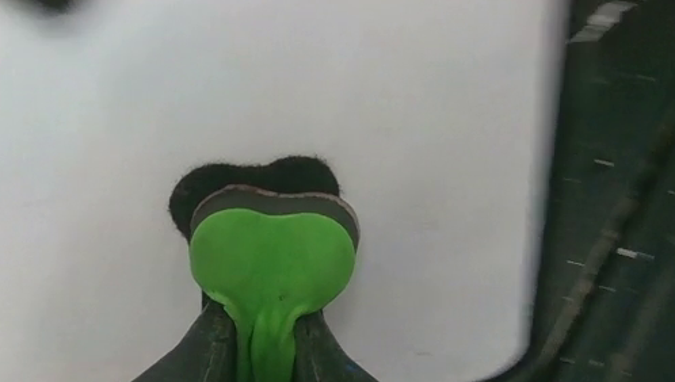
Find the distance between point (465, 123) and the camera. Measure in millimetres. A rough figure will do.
216
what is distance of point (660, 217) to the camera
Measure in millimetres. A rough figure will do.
219
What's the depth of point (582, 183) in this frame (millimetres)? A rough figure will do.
218
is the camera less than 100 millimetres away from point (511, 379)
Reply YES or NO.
NO
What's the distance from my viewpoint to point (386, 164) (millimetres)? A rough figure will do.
212
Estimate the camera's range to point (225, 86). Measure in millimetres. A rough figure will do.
212
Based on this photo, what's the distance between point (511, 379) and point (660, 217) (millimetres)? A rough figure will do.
78
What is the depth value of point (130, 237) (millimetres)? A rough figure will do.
203
